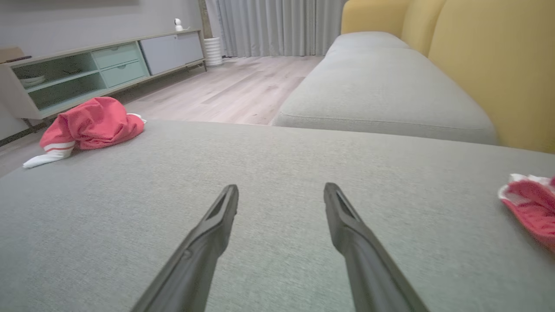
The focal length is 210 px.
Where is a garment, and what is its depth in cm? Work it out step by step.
Pixel: (93, 123)
Edge pixels: (74, 107), (86, 150)
Size in the image = sqrt((86 - 74)^2 + (150 - 107)^2) = 45 px
True size ≈ 8.0 cm
Depth = focal length * true size / size in the image = 210 * 8.0 / 45 = 37.3 cm
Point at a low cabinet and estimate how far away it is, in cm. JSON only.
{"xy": [86, 69], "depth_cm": 170.1}
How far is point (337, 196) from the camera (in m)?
0.10
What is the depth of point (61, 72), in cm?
164.2
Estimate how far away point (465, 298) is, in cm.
15.3
